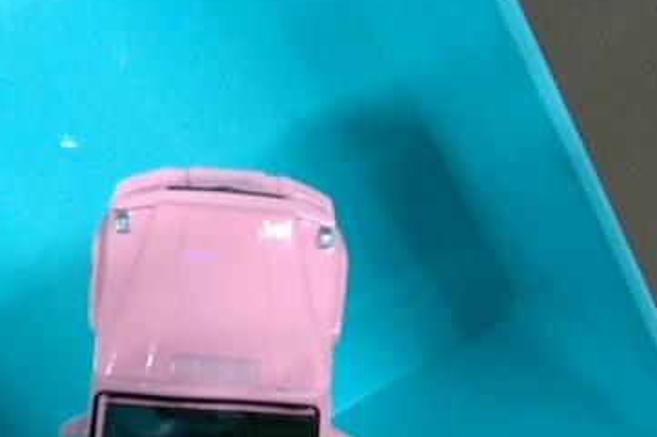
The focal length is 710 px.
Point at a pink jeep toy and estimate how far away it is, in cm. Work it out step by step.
Pixel: (221, 266)
Edge pixels: (90, 318), (340, 328)
Size in pixels = sqrt((340 - 90)**2 + (328 - 318)**2) = 250 px
Physical size ~ 5.1 cm
Distance = focal length * physical size / size in pixels = 710 * 5.1 / 250 = 14.5 cm
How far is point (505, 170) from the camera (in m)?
0.215
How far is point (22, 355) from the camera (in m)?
0.278
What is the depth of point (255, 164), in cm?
26.0
